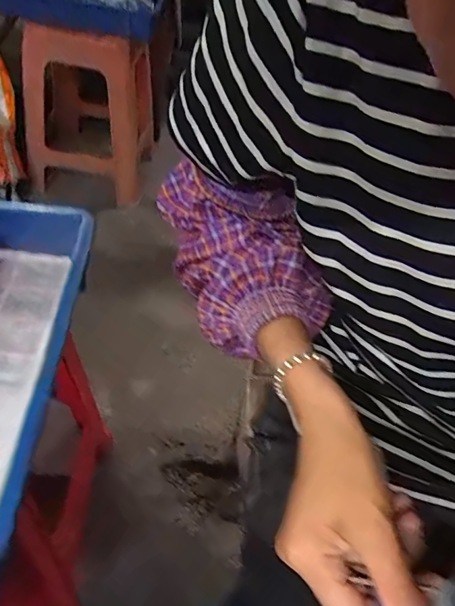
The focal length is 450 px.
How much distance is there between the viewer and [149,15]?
1.203 meters

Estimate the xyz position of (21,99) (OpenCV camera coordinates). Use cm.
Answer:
(-56.2, -55.7, 124.1)

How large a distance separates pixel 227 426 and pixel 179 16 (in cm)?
136.9

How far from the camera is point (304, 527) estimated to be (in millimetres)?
232

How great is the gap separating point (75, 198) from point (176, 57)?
611 mm

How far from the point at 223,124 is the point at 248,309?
12.5cm

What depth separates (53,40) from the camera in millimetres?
1270

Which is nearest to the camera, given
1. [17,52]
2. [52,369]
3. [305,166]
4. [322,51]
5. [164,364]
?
[322,51]

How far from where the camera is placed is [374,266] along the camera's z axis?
27.4 centimetres

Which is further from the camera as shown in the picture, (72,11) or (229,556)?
(72,11)

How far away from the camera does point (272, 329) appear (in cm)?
31.0

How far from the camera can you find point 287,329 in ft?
1.010

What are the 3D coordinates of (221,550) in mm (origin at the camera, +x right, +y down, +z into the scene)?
(-11, 464, 851)

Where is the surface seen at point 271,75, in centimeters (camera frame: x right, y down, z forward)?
(2.4, -12.4, 24.7)

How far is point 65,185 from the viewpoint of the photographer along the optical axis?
55.62 inches

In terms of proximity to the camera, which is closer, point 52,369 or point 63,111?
point 52,369

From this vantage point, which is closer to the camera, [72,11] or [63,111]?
[72,11]

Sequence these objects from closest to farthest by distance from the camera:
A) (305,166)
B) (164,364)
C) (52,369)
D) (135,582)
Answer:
(305,166) → (52,369) → (135,582) → (164,364)

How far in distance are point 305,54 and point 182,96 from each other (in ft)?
0.352

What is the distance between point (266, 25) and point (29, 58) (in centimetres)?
120.5

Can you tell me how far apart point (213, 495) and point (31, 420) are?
61.6 cm

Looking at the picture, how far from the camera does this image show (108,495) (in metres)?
0.846

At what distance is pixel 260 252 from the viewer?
0.341 metres
